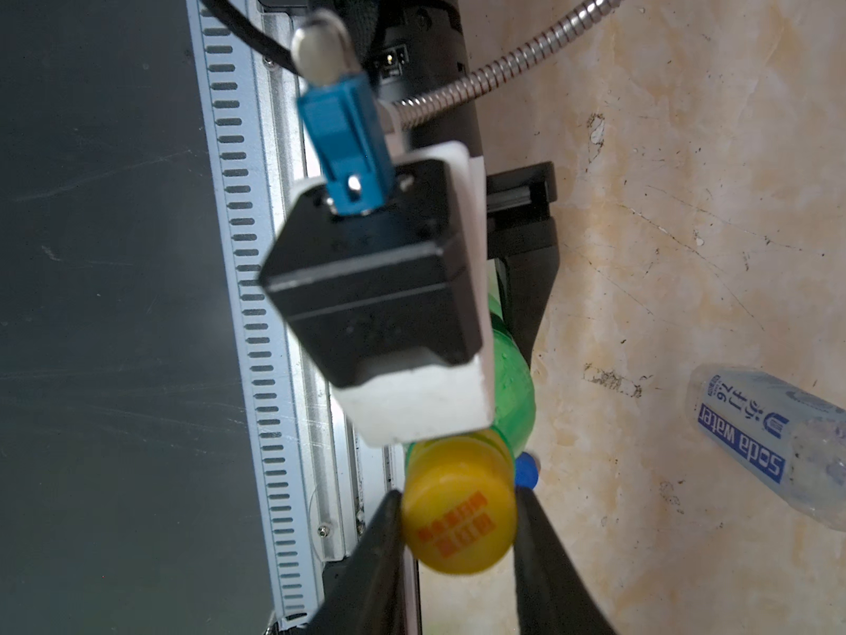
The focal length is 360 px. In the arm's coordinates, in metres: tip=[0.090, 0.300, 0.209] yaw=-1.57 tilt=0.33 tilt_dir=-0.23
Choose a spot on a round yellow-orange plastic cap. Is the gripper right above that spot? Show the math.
Round yellow-orange plastic cap: pixel (457, 508)
Where the gripper would land: (462, 515)
Gap right in the image ≈ -0.002 m
Gap up in the image ≈ 0.010 m
Image right, in the arm's axes = (cos(yaw), sin(yaw)) = (cos(-1.57), sin(-1.57)) = (0.001, -1.000)
Image up, in the arm's axes = (-sin(yaw), cos(yaw)) = (1.000, 0.001)
Move = gap right * image right + gap up * image up = -0.002 * (0.001, -1.000) + 0.010 * (1.000, 0.001) = (0.010, 0.002) m
Goal = tip + move = (0.090, 0.300) + (0.010, 0.002) = (0.100, 0.302) m
Distance to move = sqrt(0.010^2 + 0.002^2) = 0.010 m
Lined up (within 0.02 m)? 0.010 < 0.02, so yes
